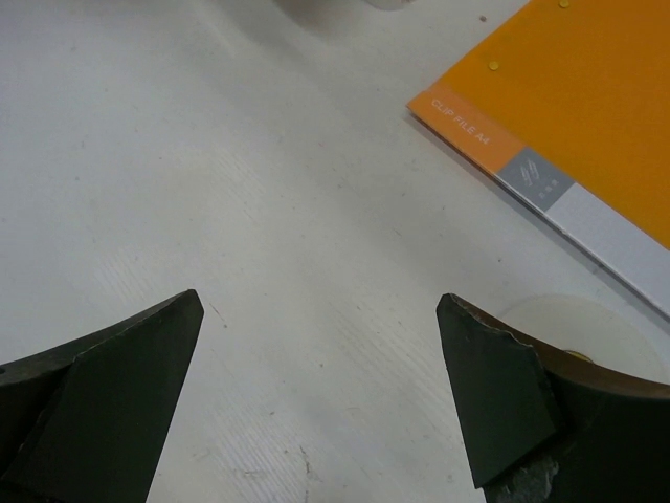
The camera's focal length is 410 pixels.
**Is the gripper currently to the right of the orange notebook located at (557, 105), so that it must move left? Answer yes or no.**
no

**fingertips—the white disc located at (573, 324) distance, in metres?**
0.196 m

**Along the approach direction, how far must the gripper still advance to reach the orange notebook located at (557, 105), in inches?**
7.8 in

